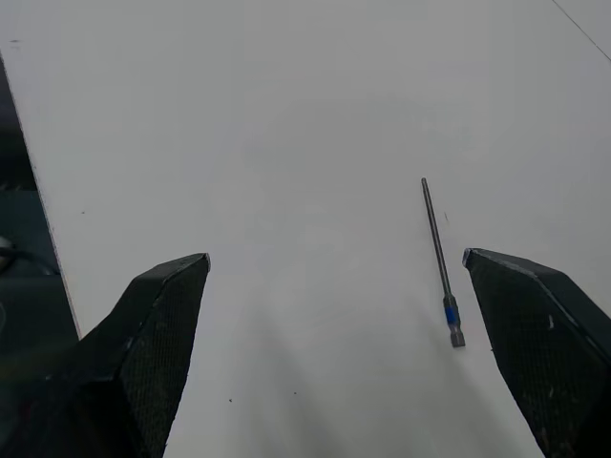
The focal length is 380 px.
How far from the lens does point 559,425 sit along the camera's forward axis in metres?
0.065

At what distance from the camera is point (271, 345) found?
0.551ft

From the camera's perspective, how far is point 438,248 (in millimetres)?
197

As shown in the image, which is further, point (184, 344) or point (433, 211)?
point (433, 211)

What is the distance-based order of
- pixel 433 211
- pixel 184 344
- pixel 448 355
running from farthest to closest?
1. pixel 433 211
2. pixel 448 355
3. pixel 184 344

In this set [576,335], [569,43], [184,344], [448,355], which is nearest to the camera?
[576,335]

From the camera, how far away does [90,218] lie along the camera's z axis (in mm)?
192

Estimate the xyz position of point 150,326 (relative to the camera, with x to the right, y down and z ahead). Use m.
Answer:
(-0.026, 0.017, 0.065)

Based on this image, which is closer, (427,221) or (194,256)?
(194,256)

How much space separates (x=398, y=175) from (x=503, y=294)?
14.2cm

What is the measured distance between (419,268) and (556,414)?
5.05 inches

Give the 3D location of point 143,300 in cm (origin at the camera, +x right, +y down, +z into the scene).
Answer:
(-2.9, 1.3, 6.9)

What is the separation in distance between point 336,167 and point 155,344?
16.6 cm

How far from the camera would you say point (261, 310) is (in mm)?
174

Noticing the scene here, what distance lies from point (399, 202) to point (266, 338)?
4.07 inches

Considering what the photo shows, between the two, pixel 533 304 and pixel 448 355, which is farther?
pixel 448 355

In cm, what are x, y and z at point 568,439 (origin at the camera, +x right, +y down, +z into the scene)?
(4.6, 3.5, 6.3)

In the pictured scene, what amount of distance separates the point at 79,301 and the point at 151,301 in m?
0.133

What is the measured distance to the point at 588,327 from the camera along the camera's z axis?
6.1 centimetres

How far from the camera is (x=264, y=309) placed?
0.174 m

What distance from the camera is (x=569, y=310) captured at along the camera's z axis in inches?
2.54

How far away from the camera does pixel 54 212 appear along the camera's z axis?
19.3cm

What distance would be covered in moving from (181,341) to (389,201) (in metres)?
0.154
